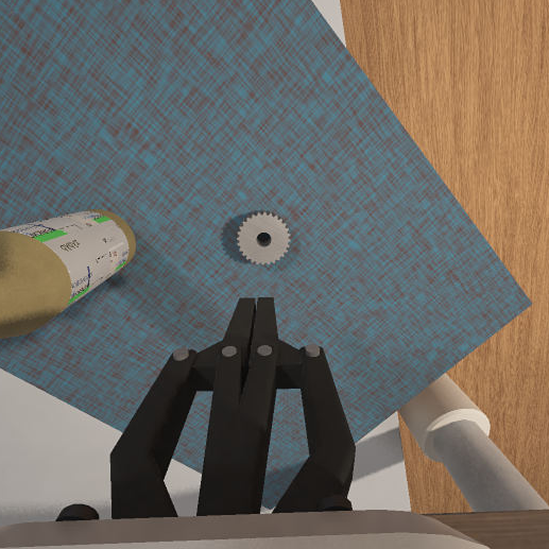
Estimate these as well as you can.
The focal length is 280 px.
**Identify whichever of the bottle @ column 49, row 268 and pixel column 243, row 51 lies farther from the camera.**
pixel column 243, row 51

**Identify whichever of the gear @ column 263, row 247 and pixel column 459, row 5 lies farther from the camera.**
pixel column 459, row 5

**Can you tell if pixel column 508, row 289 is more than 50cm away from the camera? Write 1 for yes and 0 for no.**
0

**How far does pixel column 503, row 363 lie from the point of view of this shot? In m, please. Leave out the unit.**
1.124

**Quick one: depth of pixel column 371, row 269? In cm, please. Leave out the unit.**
27.3

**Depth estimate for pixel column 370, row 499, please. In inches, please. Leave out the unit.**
15.8

